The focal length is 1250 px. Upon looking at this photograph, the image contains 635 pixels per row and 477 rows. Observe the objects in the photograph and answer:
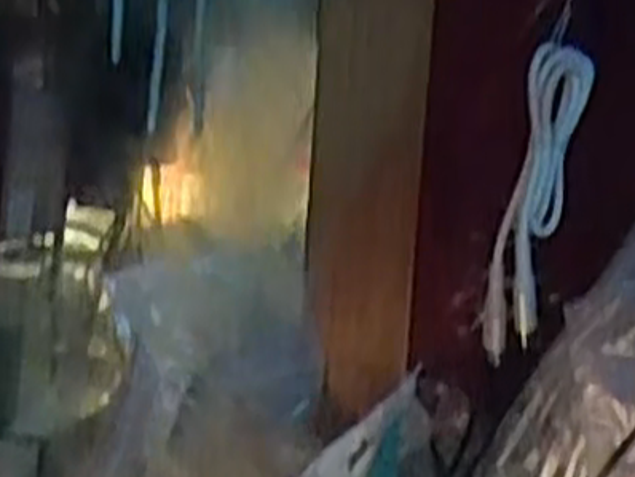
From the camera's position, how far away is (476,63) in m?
0.644

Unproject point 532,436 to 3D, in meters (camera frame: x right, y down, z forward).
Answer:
(0.097, 0.090, 0.559)

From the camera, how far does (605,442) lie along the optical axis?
509 mm

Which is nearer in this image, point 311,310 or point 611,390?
point 611,390

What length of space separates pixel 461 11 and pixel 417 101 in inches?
3.17

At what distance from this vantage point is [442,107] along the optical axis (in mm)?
653

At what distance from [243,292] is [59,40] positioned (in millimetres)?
423

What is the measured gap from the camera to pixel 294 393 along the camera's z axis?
0.632 metres

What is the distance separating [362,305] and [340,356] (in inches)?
1.47

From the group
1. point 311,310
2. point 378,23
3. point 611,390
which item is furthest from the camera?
point 311,310

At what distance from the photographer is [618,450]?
0.492 m

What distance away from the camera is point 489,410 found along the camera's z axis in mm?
628

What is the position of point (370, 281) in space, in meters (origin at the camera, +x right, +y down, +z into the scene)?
(0.029, 0.024, 0.691)

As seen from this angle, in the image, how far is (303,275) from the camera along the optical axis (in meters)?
0.661

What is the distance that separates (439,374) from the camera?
0.638 meters

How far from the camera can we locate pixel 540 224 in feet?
1.845

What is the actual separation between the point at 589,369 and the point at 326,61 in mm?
194

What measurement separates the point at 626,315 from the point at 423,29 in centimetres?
21.4

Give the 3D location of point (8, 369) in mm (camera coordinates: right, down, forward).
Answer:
(-166, 72, 697)

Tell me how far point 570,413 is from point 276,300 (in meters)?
0.172

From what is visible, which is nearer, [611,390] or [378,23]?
[611,390]

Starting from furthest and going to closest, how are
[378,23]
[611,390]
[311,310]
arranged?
[311,310]
[378,23]
[611,390]
